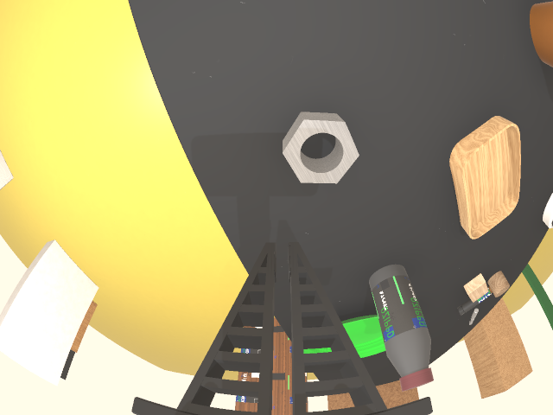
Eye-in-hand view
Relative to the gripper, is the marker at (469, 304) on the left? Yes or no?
No

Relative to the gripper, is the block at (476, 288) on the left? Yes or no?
No

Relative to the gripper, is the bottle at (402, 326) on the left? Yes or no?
No

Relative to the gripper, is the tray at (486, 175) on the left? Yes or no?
No

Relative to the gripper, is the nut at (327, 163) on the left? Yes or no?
No

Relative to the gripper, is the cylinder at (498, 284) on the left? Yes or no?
No

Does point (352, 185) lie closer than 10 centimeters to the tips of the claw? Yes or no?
Yes

